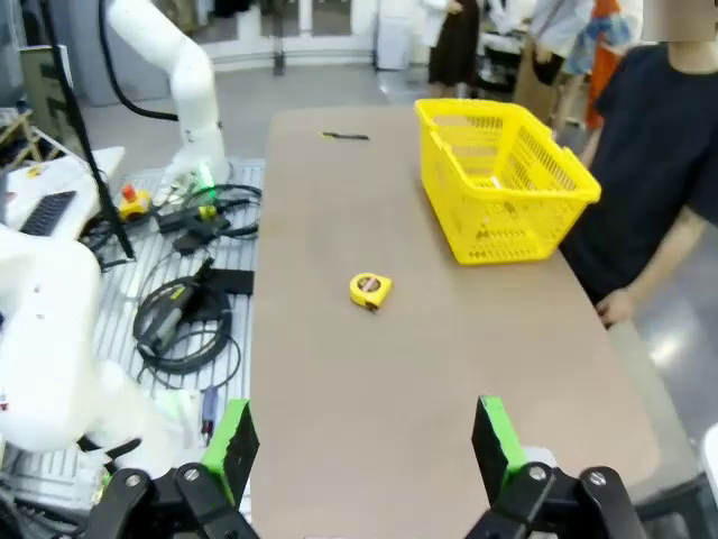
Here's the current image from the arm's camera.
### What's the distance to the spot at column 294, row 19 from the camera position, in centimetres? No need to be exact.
That's 356 cm.

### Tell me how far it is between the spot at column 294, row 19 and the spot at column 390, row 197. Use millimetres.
Looks like 3742 mm.

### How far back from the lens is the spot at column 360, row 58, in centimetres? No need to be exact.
Looks like 403 cm.

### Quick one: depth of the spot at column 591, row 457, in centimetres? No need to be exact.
Roughly 47 cm.

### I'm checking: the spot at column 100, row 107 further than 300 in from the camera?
Nope

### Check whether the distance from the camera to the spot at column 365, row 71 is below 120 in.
Nope

